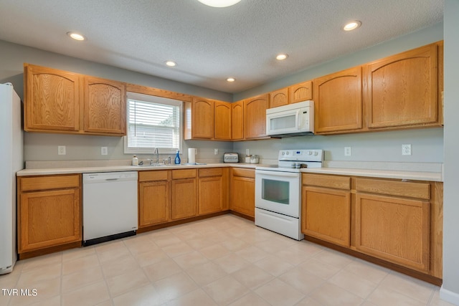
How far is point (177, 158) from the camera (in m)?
3.69
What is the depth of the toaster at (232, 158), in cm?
437.5
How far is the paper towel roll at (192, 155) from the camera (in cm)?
389.1
